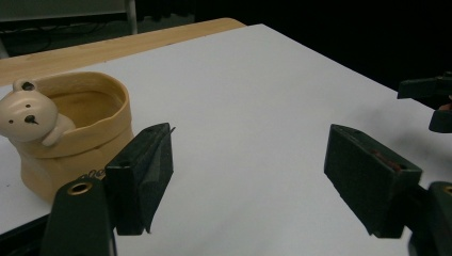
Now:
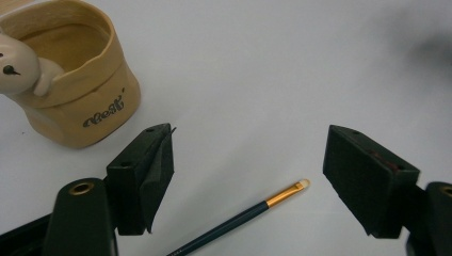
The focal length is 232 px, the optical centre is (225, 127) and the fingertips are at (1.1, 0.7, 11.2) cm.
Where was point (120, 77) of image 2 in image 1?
[123, 139]
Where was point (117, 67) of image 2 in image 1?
[123, 129]
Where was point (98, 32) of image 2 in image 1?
[113, 100]
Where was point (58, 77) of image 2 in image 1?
[69, 131]
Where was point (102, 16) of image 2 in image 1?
[121, 87]
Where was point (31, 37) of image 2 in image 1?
[53, 98]
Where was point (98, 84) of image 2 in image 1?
[102, 143]
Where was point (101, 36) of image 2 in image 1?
[115, 103]
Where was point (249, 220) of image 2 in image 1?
out of view
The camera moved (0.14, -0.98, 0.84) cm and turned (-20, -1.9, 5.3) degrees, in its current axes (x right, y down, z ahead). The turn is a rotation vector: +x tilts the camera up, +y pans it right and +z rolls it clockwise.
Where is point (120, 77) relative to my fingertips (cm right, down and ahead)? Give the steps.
In image 1: (123, 139)
Lens distortion: small
Corrected for the turn = (123, 139) rotated by (20, 1.9, -5.3) degrees = (126, 66)
Disparity in y = 66 − 77 = -11 px
Pixels from centre = 66 − 127 = -61 px
Depth = (focal length × move down − pixels from centre × move ahead) / disparity = (232 × (-0.98) − (-61) × 0.84) / (-11) = (-227.36 − (-51.24)) / (-11) = -176.12 / (-11) = 16.0 cm
Right of the camera = (x − centre x) × depth / focal length = (120 − 225) × 16.0 / 232 = -7.2 cm
Down from the camera = (y − centre y) × depth / focal length = (77 − 127) × 16.0 / 232 = -3.4 cm
Offset = (right, down, depth) − fingertips = (-7.2, -3.4, 16.0) − (1.1, 0.7, 11.2) = (-8.3, -4.1, 4.8) cm
Between the fingers? no
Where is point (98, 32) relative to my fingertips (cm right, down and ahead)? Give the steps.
In image 1: (113, 100)
Lens distortion: small
Corrected for the turn = (113, 100) rotated by (20, 1.9, -5.3) degrees = (106, 24)
Disparity in x = 106 − 98 = 8 px, too small to triangulate
Depth ≈ 17.2 cm
Right of the camera = (x − centre x) × depth / focal length = (98 − 225) × 17.2 / 232 = -9.4 cm
Down from the camera = (y − centre y) × depth / focal length = (32 − 127) × 17.2 / 232 = -7.0 cm
Offset = (right, down, depth) − fingertips = (-9.4, -7.0, 17.2) − (1.1, 0.7, 11.2) = (-10.5, -7.7, 6.0) cm
Between the fingers? no
